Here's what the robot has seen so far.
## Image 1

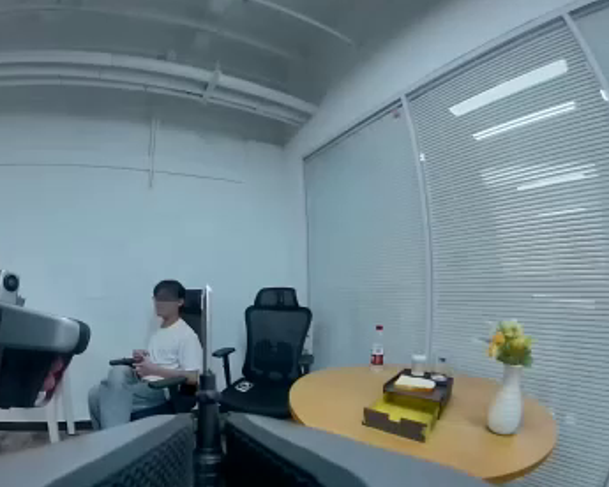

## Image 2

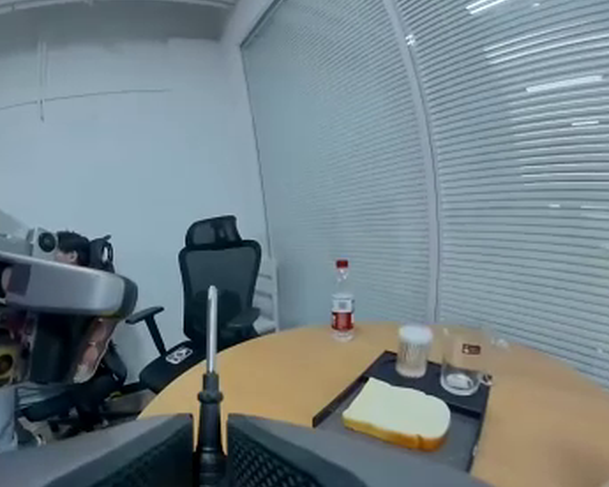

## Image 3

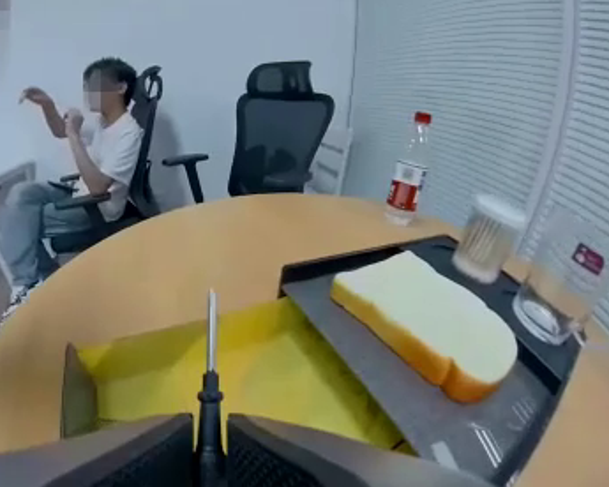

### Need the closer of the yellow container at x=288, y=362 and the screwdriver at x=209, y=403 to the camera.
The screwdriver, it seems.

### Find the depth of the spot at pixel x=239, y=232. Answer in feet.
Around 1.5 ft.

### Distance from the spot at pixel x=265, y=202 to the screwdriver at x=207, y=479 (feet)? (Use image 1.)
Roughly 8.4 ft.

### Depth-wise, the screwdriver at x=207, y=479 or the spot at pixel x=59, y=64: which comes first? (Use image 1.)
It looks like the screwdriver at x=207, y=479 is nearer.

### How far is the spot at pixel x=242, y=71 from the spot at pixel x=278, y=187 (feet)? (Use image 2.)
Straight line: 3.0 ft.

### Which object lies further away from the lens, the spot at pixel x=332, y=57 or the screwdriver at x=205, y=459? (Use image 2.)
That would be the spot at pixel x=332, y=57.

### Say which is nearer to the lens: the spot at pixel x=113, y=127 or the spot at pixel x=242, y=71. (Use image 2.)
That's the spot at pixel x=113, y=127.

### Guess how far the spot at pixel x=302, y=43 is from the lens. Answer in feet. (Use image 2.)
I'd estimate 4.2 ft.

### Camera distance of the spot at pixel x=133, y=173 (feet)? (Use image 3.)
I'd say 3.3 ft.

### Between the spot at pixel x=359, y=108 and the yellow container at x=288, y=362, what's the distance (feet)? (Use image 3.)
The distance is about 5.0 ft.

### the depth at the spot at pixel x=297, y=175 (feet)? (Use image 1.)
It's roughly 8.7 ft from the lens.

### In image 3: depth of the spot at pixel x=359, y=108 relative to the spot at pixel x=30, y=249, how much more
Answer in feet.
That's about 2.5 ft.

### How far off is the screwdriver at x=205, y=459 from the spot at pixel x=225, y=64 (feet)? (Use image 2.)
7.8 ft or so.

